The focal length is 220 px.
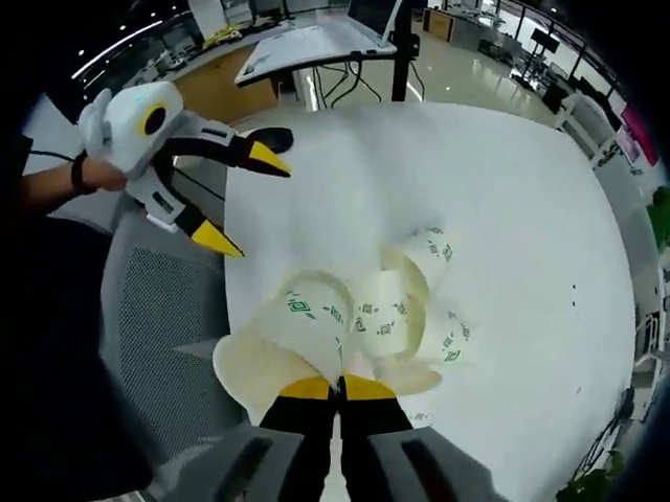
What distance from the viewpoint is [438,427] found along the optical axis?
21.6 cm

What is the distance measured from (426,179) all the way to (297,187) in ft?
0.667

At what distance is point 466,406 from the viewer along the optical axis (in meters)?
0.219

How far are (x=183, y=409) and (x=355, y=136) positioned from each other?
548mm

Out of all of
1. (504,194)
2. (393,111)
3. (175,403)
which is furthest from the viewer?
(393,111)

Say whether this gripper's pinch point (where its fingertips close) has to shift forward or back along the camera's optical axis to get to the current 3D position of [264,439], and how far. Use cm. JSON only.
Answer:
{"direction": "back", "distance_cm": 7.7}

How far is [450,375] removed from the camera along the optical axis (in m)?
0.234

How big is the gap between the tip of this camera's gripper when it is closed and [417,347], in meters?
0.093

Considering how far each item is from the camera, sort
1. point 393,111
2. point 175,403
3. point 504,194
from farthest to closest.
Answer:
1. point 393,111
2. point 504,194
3. point 175,403

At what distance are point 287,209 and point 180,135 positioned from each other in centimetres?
19.2

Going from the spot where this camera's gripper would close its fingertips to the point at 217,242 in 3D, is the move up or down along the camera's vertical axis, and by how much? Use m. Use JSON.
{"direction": "up", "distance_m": 0.077}

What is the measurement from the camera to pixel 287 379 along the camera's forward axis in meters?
0.104

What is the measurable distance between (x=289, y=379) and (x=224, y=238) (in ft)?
0.422

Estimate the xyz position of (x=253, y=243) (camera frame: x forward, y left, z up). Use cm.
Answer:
(30.0, 11.9, 3.5)

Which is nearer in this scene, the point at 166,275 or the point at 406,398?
the point at 406,398

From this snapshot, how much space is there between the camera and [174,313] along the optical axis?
27.8 centimetres

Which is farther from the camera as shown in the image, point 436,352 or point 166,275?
point 166,275

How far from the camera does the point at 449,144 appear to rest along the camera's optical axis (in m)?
0.326

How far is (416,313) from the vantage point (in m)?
0.207

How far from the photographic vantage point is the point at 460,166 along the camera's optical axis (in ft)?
1.023

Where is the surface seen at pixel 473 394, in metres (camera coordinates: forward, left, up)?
(0.222, -0.190, -0.177)

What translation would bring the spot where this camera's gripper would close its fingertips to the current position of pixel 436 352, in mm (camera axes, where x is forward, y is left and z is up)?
(62, -87, -30)

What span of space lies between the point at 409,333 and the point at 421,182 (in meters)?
0.230

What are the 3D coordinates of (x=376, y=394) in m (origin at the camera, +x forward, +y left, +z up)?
(0.088, -0.018, -0.059)

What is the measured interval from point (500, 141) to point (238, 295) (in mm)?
603

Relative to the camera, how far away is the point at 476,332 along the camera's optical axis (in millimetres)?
246

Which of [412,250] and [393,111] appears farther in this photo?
[393,111]
